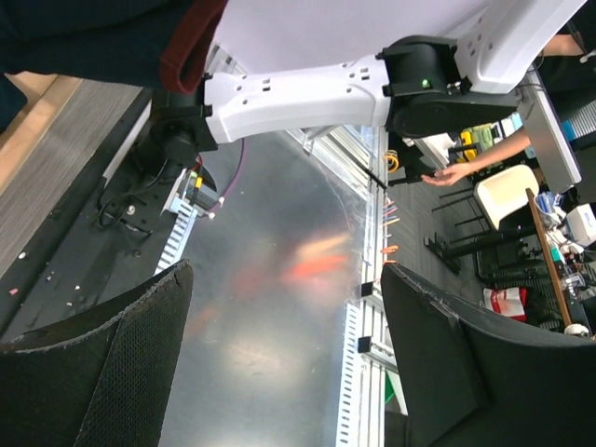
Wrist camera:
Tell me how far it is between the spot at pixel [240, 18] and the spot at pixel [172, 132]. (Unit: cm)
36.3 cm
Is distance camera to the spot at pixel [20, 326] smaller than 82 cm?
Yes
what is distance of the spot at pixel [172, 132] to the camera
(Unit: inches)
15.1 in
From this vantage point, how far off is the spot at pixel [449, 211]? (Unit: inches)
149.5 in
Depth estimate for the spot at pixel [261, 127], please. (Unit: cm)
40.1 cm
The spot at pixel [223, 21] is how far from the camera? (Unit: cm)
64.3 cm
